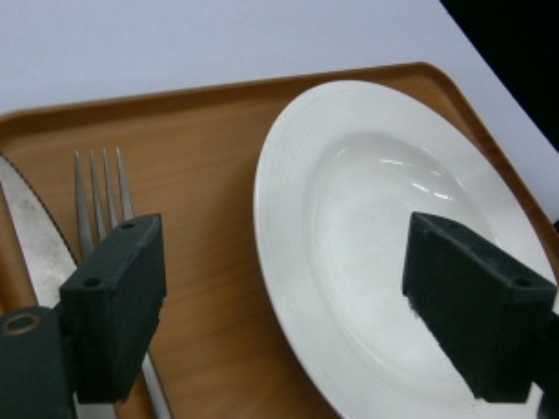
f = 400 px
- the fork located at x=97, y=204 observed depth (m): 0.165
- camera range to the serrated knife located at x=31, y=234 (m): 0.147
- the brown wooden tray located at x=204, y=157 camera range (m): 0.209
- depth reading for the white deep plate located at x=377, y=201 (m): 0.250
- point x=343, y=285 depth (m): 0.211
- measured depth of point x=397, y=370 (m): 0.195
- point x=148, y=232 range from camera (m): 0.087
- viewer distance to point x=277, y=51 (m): 0.287
